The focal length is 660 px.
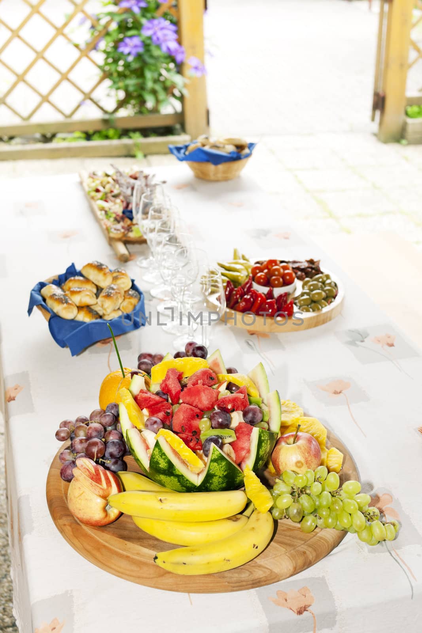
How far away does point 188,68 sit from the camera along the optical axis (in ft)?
15.6

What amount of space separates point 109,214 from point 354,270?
0.93 meters

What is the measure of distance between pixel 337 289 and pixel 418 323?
1.58ft

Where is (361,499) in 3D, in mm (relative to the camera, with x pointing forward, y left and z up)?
(1003, -229, -278)

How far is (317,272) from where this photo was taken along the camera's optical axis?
1.83 m

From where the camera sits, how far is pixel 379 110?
5.25 meters

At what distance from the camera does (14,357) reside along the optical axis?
5.13 ft

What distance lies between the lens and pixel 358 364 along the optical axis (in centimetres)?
150

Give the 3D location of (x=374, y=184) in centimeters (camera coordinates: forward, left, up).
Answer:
(444, -110, 89)

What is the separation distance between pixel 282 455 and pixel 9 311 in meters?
0.98

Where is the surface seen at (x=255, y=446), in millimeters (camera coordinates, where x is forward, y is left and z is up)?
(1010, -68, -200)

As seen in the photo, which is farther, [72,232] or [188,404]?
[72,232]

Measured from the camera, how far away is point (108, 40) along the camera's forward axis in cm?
467

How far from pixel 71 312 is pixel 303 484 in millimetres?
766

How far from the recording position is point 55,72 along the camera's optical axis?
278 inches

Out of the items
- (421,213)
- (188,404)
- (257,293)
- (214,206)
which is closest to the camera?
(188,404)

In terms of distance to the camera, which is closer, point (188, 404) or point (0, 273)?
point (188, 404)

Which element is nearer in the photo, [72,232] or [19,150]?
[72,232]

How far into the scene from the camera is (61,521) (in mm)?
1040

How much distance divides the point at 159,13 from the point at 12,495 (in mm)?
4189

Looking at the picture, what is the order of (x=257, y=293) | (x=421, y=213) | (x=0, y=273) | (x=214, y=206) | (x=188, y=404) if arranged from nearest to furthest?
1. (x=188, y=404)
2. (x=257, y=293)
3. (x=0, y=273)
4. (x=214, y=206)
5. (x=421, y=213)

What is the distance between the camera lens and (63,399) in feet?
4.58

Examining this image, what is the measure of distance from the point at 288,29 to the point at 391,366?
879cm
